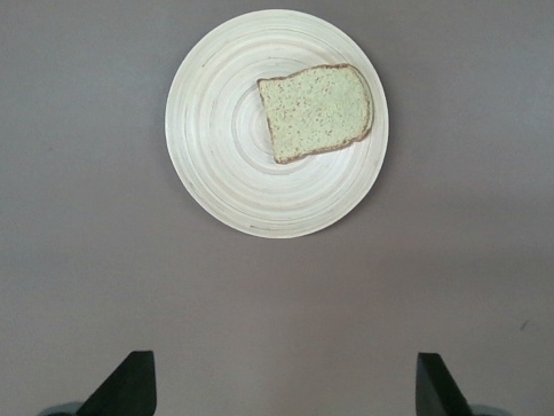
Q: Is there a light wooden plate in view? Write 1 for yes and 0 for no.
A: 1
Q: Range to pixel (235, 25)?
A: Its depth is about 59.1 cm.
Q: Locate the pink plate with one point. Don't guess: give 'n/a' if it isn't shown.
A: n/a
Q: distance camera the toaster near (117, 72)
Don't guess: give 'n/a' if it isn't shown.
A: n/a
